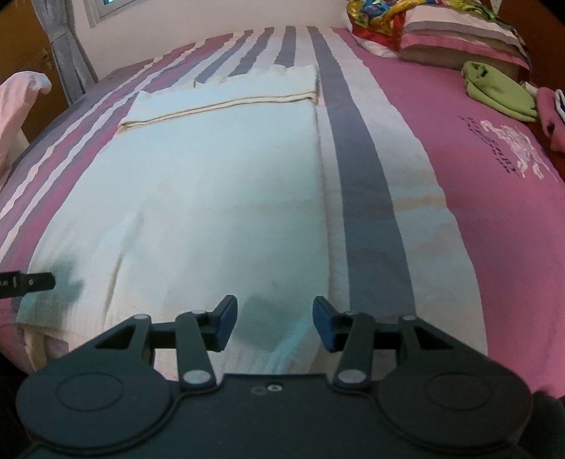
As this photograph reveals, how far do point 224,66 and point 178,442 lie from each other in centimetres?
75.8

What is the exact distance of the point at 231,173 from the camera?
269mm

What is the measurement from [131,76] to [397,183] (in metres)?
1.158

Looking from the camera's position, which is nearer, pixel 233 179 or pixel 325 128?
pixel 233 179

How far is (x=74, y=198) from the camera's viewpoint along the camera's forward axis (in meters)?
0.291

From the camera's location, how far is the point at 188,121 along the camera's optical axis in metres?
0.370

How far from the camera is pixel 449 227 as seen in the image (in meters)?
0.198

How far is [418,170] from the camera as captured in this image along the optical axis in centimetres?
24.6

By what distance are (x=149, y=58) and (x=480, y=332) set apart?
167.4 centimetres

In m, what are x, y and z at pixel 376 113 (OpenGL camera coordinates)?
(0.143, 0.185, -0.331)

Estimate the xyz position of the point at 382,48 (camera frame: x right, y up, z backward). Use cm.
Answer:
(29.1, 53.6, -54.3)

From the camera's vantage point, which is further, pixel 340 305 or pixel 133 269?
pixel 133 269

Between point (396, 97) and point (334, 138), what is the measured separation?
19.8cm

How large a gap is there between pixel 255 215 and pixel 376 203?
109 mm

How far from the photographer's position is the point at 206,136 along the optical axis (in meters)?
0.330

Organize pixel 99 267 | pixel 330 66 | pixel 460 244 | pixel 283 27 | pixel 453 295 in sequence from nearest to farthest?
1. pixel 453 295
2. pixel 460 244
3. pixel 99 267
4. pixel 330 66
5. pixel 283 27

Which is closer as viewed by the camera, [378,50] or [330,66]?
[330,66]

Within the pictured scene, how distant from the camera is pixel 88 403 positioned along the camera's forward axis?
0.038 metres

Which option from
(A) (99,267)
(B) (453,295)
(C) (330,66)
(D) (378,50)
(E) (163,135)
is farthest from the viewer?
(D) (378,50)

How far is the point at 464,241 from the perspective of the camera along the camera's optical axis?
0.616 ft

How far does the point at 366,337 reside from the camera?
7.5 centimetres

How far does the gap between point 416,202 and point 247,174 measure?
0.558 ft

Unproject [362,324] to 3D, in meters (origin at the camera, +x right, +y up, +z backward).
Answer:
(0.029, -0.029, -0.085)
